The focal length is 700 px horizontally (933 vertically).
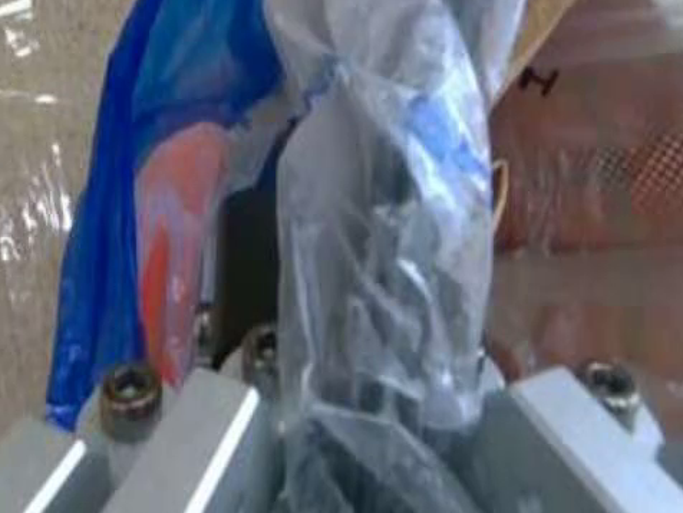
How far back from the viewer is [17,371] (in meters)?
0.371

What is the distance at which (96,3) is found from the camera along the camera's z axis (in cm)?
41.8

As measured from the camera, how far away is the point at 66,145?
0.397 meters

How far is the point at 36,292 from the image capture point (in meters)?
0.380

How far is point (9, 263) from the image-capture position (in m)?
0.373

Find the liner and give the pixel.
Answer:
(382, 239)
